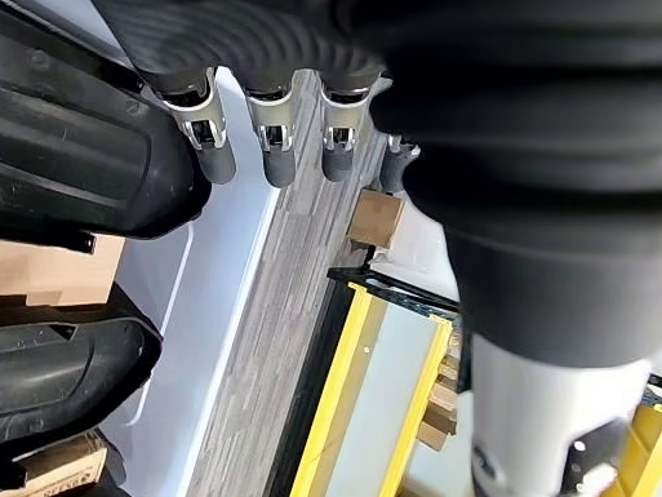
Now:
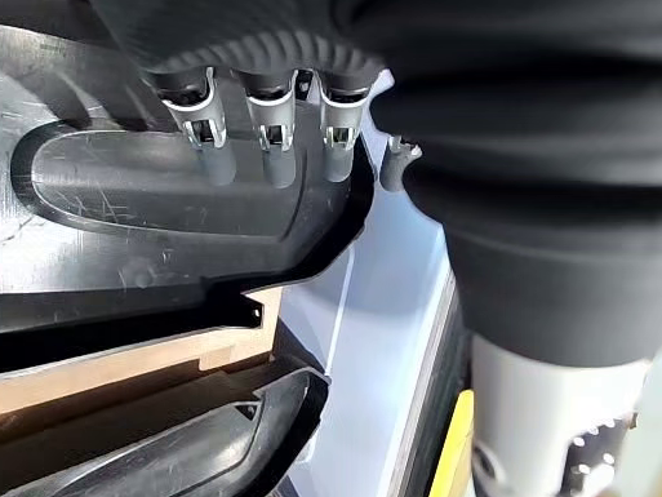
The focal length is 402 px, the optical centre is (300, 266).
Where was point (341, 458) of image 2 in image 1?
[164, 410]
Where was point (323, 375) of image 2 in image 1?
[156, 333]
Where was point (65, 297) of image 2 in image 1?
out of view
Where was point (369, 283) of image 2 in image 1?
[201, 261]
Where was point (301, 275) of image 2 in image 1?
[138, 239]
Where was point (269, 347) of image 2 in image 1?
[102, 301]
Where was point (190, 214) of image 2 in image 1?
[42, 165]
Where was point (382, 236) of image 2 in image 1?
[213, 224]
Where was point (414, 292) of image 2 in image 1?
[233, 267]
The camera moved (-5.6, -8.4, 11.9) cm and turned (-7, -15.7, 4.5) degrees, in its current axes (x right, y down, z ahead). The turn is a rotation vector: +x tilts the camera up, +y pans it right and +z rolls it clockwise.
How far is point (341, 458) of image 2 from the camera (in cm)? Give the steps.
In image 1: (164, 410)
Lens distortion: small
With the camera's turn undone = (164, 410) rotated by (7, 15.7, -4.5) degrees = (290, 356)
Shift in y = 356 − 458 = -102 px
Pixels from centre = 356 − 266 = 90 px
Depth = (focal length × move down − pixels from centre × move ahead) ÷ shift = (402 × (-8.4) − 90 × 11.9) ÷ (-102) = (-3376.8 − 1071) ÷ (-102) = -4447.8 ÷ (-102) = 43.6 cm
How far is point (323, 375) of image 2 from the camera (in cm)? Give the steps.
In image 1: (156, 333)
Lens distortion: small
With the camera's turn undone = (156, 333) rotated by (7, 15.7, -4.5) degrees = (276, 287)
Shift in y = 287 − 375 = -88 px
Pixels from centre = 287 − 266 = 21 px
Depth = (focal length × move down − pixels from centre × move ahead) ÷ shift = (402 × (-8.4) − 21 × 11.9) ÷ (-88) = (-3376.8 − 249.9) ÷ (-88) = -3626.7 ÷ (-88) = 41.2 cm
